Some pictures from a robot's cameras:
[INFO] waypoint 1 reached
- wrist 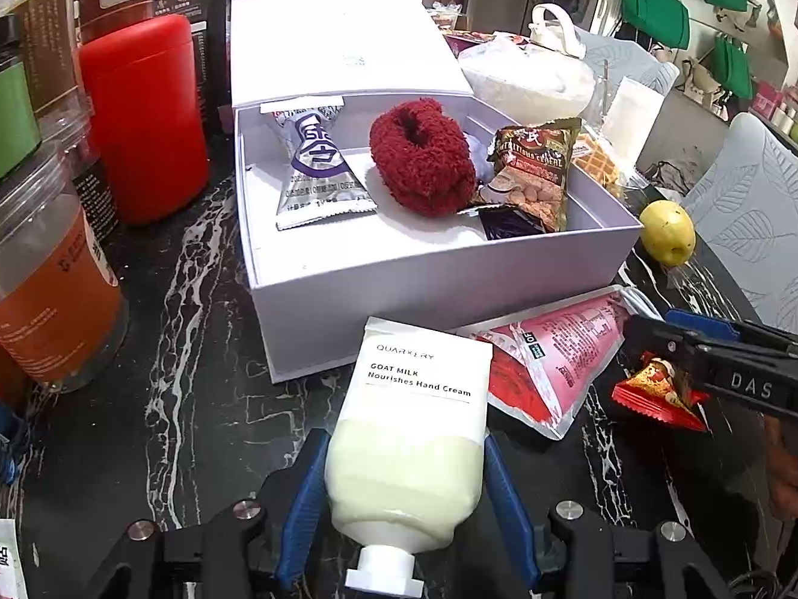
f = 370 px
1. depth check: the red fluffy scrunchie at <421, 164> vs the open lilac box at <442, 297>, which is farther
the red fluffy scrunchie
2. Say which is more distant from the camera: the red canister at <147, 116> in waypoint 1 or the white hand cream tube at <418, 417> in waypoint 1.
the red canister
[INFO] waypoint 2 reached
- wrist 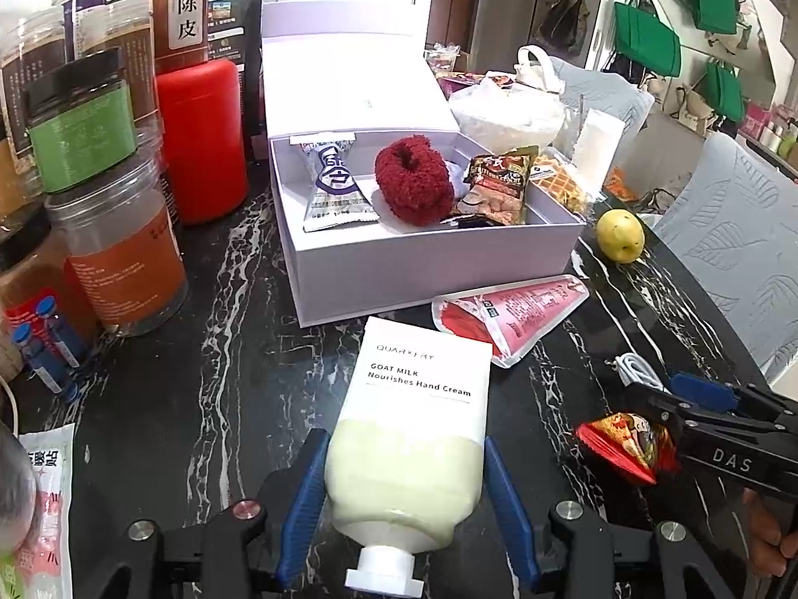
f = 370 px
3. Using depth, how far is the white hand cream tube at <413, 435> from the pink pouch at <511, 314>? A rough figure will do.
~0.16 m
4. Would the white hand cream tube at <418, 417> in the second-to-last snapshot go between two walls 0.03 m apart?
no
